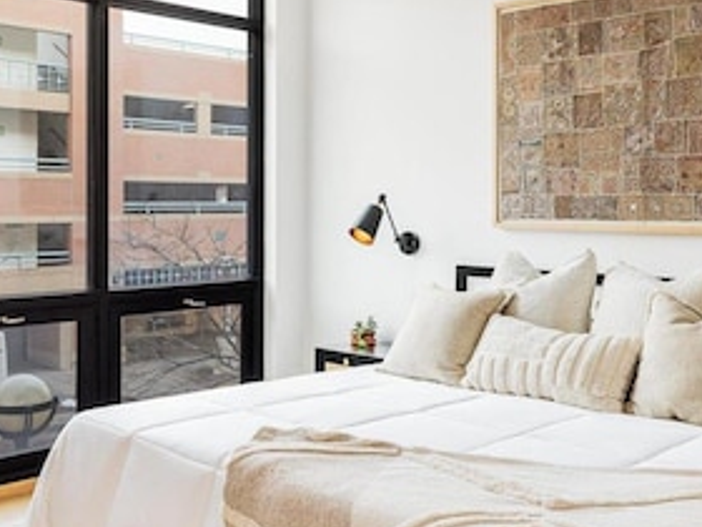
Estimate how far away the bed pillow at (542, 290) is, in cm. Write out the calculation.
Opposite edges: (490, 282), (597, 281)
Real span ≈ 38.3 cm
Apparent span = √((597 - 490)² + (282 - 281)²) = 107 px
Focal length ≈ 1020 px
Distance = focal length × real span / apparent span = 1020 × 38.3 / 107 = 365.1 cm
